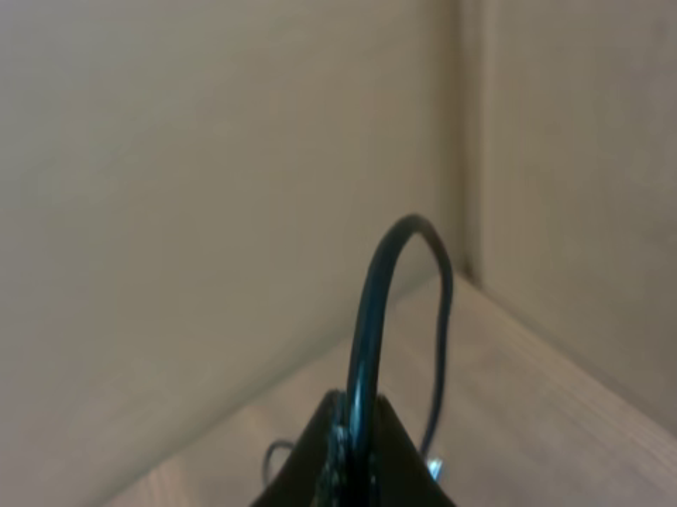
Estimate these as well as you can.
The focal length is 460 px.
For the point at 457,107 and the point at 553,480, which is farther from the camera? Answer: point at 457,107
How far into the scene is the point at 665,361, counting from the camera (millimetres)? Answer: 344
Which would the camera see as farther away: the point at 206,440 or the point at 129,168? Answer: point at 206,440
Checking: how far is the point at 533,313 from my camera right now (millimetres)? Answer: 467
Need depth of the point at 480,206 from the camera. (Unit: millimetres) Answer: 466
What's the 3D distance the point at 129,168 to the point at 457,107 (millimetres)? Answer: 301
